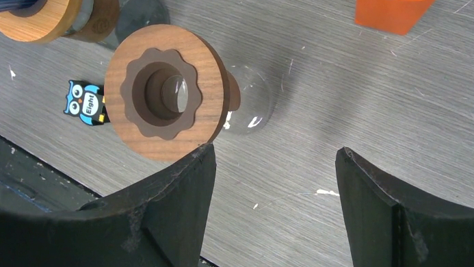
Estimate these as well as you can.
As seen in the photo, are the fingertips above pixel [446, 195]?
Yes.
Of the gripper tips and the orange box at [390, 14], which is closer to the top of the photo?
The orange box at [390, 14].
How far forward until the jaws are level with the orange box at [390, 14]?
13.3 cm.
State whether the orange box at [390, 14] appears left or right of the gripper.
Right.
